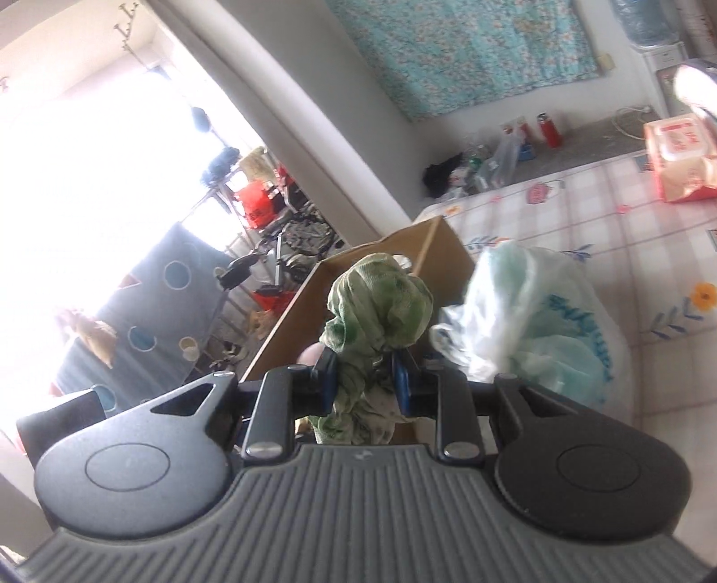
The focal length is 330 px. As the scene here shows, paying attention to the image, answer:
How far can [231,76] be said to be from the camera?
1.521 m

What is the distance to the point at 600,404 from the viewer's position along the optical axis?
0.707ft

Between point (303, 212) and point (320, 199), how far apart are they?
27.0 cm

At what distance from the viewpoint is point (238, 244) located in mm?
2677

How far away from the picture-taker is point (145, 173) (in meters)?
2.247

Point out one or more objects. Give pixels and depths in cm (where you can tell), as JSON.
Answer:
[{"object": "box", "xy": [448, 242], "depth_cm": 45.8}, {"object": "checked mattress cover", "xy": [604, 215], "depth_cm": 38.8}, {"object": "white plastic bag", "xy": [537, 323], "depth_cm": 26.0}, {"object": "bunched green-and-white cloth", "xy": [381, 309], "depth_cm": 12.0}, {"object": "red-and-white wipes pack", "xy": [681, 157]}]

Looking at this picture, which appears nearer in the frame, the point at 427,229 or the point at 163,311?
the point at 427,229

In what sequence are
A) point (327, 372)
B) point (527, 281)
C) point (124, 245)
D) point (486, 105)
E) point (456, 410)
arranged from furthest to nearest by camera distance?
1. point (124, 245)
2. point (486, 105)
3. point (527, 281)
4. point (327, 372)
5. point (456, 410)

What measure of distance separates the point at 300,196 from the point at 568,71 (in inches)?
68.75

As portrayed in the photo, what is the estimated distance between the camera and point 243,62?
1.469 metres

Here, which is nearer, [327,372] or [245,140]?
[327,372]

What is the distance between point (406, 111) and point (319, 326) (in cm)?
174.5

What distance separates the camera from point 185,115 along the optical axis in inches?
86.54

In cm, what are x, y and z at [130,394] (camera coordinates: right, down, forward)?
(-163.7, 84.8, 184.7)

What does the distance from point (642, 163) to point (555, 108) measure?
4.693ft

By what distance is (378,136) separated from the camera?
178.3 centimetres

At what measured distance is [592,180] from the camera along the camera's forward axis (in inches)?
17.79

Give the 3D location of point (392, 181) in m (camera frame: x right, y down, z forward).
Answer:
(0.163, -0.505, 1.801)
